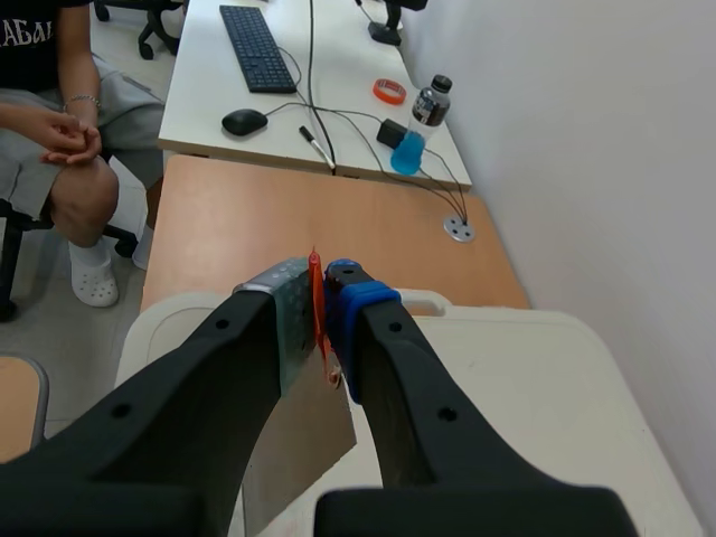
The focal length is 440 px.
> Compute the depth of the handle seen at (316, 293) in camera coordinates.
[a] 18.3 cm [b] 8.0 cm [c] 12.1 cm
[c] 12.1 cm
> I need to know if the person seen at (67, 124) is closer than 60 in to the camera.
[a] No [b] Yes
[b] Yes
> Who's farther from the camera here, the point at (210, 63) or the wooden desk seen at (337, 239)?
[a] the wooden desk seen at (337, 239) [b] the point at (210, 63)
[b] the point at (210, 63)
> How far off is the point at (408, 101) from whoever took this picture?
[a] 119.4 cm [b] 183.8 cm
[a] 119.4 cm
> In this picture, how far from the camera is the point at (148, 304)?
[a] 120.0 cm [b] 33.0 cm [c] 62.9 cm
[c] 62.9 cm
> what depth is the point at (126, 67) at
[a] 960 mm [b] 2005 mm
[b] 2005 mm
